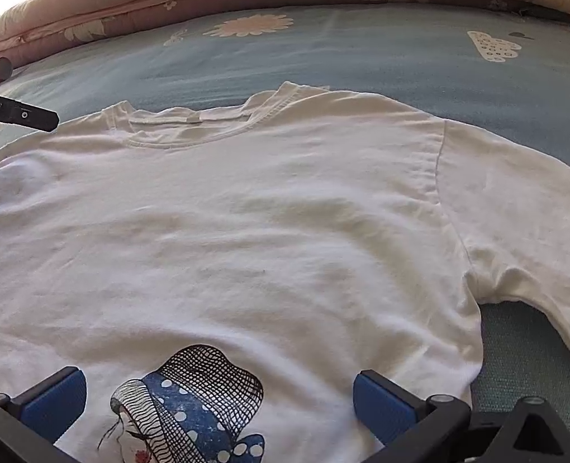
### Tell me how far it is between the white T-shirt at (236, 239) and the blue dotted headscarf at (189, 418).
10.4 cm.

### Tell me how far it is between the collar at (191, 124) and pixel (349, 301).
23.9 cm.

### Tell me how far it is between pixel (540, 43) and pixel (443, 302).
51.7 cm.

### Tell me how far it is between pixel (499, 439) and pixel (331, 77).
37.6 cm.

### Tell me how far it is between pixel (231, 246) and pixel (340, 30).
45.3 cm.

### Say the depth of the white T-shirt at (236, 239).
22.3 cm.

### Is the blue dotted headscarf at (189, 418) or pixel (499, 439) the nearer one?
Pixel (499, 439).

